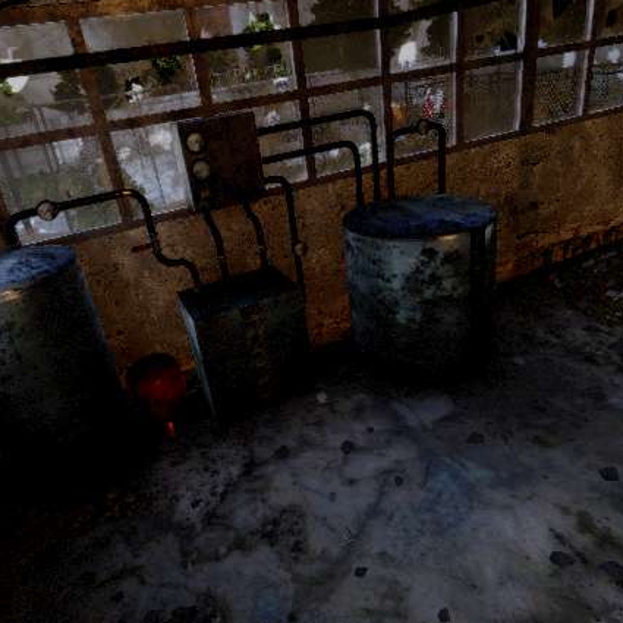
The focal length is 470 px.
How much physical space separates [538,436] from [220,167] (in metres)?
4.80

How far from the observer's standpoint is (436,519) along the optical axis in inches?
187

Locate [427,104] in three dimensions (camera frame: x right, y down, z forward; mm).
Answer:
(5067, -9224, 20634)

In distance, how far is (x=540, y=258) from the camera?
30.5 ft

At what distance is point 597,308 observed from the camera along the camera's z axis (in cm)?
783

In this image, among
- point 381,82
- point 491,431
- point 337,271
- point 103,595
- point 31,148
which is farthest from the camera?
point 31,148

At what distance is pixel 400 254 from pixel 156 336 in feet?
11.3

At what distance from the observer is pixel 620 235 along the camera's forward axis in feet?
33.2

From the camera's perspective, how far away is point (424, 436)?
5.75m

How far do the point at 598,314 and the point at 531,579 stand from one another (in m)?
4.88

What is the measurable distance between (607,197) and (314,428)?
7677 millimetres

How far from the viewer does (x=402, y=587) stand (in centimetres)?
422

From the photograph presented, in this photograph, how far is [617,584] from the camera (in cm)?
411

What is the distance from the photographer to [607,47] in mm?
18437

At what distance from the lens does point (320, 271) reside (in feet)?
23.6

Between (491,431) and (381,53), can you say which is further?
(381,53)

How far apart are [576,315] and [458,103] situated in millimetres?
3821

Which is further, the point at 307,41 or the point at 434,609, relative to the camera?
the point at 307,41

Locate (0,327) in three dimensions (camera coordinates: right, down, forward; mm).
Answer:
(-2874, 141, 4151)

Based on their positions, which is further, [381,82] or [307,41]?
[307,41]

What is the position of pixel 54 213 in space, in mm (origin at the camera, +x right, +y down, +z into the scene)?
(-2763, -1062, 4792)

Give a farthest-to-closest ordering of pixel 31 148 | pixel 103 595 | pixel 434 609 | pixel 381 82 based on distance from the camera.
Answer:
pixel 31 148 > pixel 381 82 > pixel 103 595 > pixel 434 609

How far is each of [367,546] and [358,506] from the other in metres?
0.44
